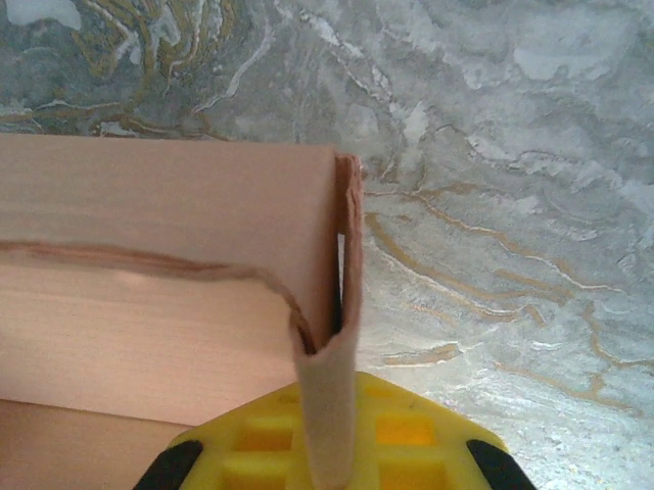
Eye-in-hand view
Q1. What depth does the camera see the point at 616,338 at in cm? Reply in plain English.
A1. From the viewpoint of this photo, the point at 616,338 is 11.4 centimetres away.

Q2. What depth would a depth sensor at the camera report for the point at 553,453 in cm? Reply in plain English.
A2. From the lens, the point at 553,453 is about 13.3 centimetres away.

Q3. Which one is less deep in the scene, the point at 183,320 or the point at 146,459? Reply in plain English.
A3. Of the point at 183,320 and the point at 146,459, the one in front from the camera's view is the point at 183,320.

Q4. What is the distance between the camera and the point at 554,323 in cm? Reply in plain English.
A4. Relative to the camera, the point at 554,323 sits at a depth of 11.6 centimetres.

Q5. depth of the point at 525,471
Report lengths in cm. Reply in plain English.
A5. From where the picture was taken, the point at 525,471 is about 13.8 centimetres away.

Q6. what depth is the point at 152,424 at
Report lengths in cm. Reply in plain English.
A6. The distance between the camera and the point at 152,424 comes out to 13.2 centimetres.

